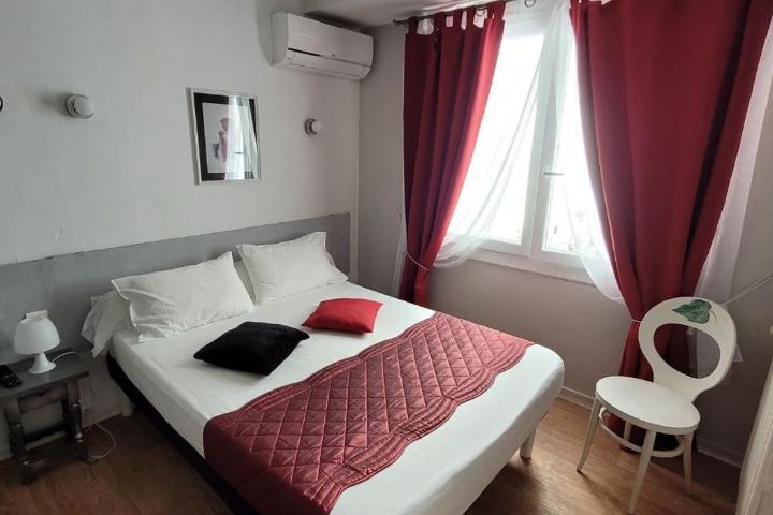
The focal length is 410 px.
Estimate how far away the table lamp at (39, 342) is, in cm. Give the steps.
Endpoints: (37, 310), (37, 374)
Physical size ≈ 28.1 cm
Apparent size = 374 - 310 = 64 px
Distance from the camera = focal length × physical size / apparent size = 410 × 28.1 / 64 = 180.0 cm
